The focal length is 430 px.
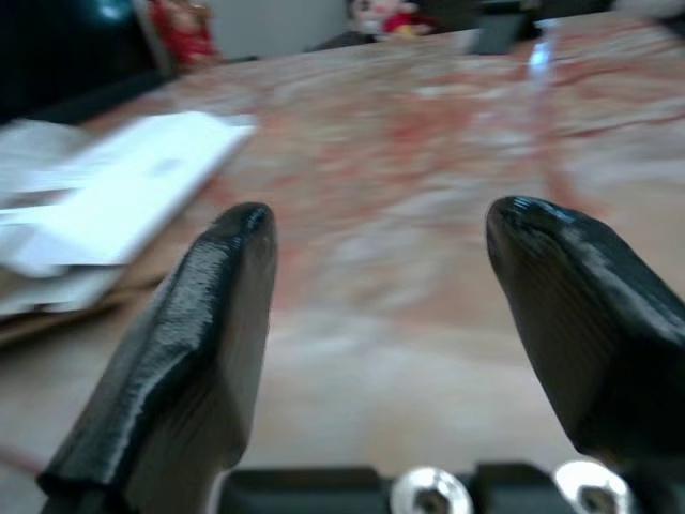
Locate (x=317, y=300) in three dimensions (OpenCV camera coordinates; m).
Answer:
(-0.012, 0.026, 0.234)

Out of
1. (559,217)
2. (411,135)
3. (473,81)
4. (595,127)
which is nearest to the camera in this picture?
(559,217)

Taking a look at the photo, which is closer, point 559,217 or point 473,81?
point 559,217

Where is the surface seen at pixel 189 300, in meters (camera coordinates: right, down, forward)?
(-0.021, 0.007, 0.061)

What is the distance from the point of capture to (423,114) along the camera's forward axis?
450 mm

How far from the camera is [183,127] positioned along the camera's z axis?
1.425 feet

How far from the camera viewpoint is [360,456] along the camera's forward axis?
0.513 feet

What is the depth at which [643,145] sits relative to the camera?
30.8 centimetres

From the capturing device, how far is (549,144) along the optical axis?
33.7 cm

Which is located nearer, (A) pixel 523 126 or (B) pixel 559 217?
(B) pixel 559 217

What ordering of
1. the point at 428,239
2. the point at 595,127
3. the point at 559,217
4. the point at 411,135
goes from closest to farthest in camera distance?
the point at 559,217, the point at 428,239, the point at 595,127, the point at 411,135

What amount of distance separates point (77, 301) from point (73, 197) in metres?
0.09

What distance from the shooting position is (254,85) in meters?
0.74

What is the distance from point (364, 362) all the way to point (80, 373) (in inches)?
5.76

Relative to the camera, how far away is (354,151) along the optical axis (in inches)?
15.68

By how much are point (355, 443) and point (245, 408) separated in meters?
0.10

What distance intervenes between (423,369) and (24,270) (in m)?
0.23

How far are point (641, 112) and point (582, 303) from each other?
1.234ft

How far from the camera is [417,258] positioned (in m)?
0.25

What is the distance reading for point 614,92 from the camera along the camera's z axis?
0.40 meters

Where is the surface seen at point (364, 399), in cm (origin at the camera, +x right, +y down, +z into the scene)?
(1.0, 6.0, 17.6)

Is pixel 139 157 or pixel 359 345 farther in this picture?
pixel 139 157

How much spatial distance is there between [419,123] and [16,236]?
1.110ft
